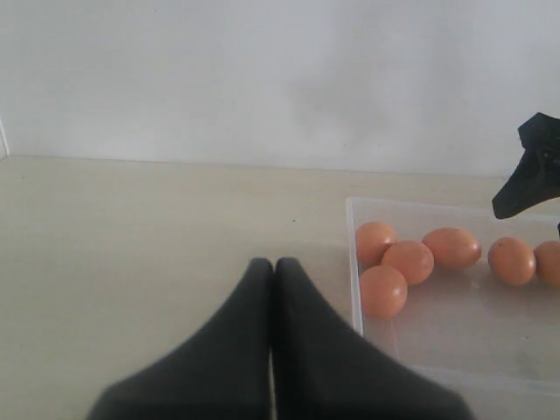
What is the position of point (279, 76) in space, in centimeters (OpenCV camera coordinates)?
(0.2, -16.7, 63.0)

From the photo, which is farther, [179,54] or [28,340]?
[179,54]

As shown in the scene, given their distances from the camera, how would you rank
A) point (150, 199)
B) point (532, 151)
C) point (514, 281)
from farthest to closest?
point (150, 199), point (514, 281), point (532, 151)

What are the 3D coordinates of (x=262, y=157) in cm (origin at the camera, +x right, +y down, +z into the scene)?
(-2.7, -5.3, 70.2)

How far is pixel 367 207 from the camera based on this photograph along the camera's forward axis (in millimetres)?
463

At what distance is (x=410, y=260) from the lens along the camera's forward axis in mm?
408

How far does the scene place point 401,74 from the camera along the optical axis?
2.014ft

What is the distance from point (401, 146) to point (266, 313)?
625mm

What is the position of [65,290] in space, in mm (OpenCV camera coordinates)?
(-209, 99, 427)

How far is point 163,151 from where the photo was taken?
0.711 m

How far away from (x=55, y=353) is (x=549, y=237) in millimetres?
505

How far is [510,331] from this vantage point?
382mm

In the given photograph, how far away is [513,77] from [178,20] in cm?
47.0

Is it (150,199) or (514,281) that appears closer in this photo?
(514,281)

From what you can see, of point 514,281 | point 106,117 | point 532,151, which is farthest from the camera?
point 106,117

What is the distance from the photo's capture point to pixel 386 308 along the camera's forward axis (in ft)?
1.224

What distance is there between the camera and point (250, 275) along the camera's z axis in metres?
0.103

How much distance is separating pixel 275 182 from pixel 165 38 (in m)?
0.259

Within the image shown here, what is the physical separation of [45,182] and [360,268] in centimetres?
48.4

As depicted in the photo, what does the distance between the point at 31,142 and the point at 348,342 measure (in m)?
0.784

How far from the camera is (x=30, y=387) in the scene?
1.089 ft

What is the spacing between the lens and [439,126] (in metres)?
0.652
